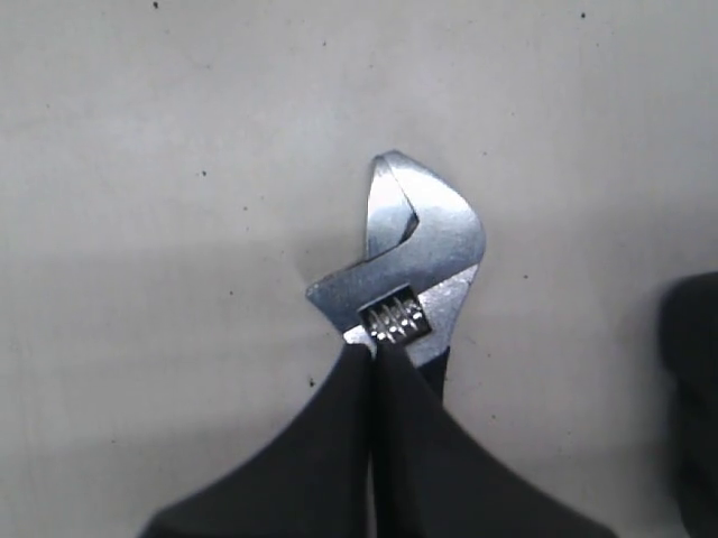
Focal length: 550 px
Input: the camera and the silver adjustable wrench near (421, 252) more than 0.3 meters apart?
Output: no
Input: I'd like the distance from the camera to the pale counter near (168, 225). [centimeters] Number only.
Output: 15
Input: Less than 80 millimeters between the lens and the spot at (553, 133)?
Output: no
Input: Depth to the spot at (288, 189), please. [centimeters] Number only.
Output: 15
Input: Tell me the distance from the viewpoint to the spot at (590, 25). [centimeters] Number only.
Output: 16
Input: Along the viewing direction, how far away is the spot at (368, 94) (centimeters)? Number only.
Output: 15
